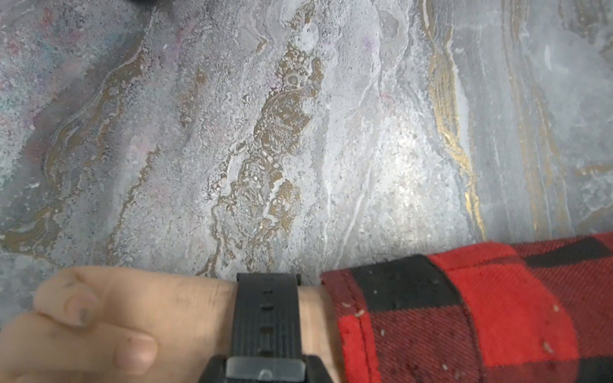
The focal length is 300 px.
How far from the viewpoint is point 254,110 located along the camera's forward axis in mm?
164

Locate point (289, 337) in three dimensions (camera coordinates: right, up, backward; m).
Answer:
(-0.006, -0.042, -0.091)

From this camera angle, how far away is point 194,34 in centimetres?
16.7

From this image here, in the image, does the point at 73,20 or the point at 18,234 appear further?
the point at 73,20

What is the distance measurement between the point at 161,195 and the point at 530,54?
215 millimetres

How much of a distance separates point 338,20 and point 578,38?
13.4 centimetres

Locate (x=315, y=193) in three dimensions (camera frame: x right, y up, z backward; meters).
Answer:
(0.004, -0.001, -0.161)

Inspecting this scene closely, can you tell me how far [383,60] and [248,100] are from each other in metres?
0.08

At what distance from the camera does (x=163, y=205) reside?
0.493 ft

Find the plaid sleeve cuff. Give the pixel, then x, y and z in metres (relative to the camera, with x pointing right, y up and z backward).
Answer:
[402,345], at (0.033, -0.050, -0.108)

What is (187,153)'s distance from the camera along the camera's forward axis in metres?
0.16

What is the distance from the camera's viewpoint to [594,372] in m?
0.12

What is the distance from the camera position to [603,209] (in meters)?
0.18

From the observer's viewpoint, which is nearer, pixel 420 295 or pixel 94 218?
pixel 420 295

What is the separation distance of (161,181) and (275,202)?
0.06m

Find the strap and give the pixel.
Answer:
(265, 312)

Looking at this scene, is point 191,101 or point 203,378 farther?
point 191,101

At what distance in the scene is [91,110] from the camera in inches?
6.05

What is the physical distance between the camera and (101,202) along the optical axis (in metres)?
0.15
